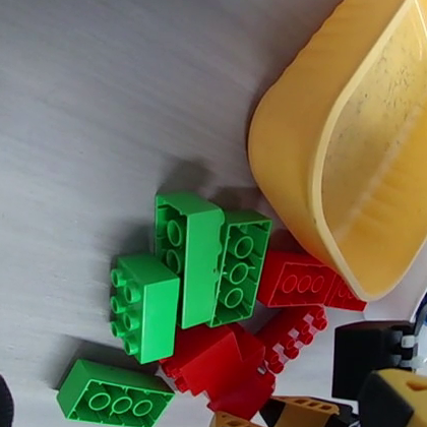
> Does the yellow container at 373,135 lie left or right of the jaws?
Right.
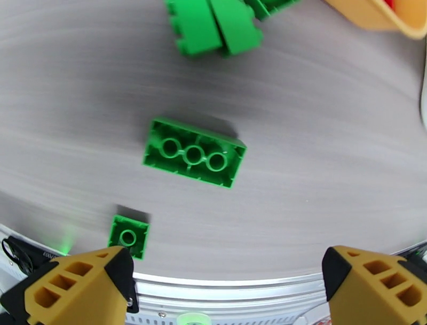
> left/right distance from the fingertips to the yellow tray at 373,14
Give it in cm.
Right: 10.1 cm.
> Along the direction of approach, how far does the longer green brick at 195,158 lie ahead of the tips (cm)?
~7.2 cm.
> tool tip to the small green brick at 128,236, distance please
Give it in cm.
~10.9 cm.
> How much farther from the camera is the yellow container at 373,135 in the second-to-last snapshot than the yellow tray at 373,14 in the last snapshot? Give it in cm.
20.3 cm.
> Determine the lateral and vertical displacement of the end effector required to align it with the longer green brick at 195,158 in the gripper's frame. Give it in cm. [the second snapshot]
Left: 1.9 cm / up: 1.6 cm.
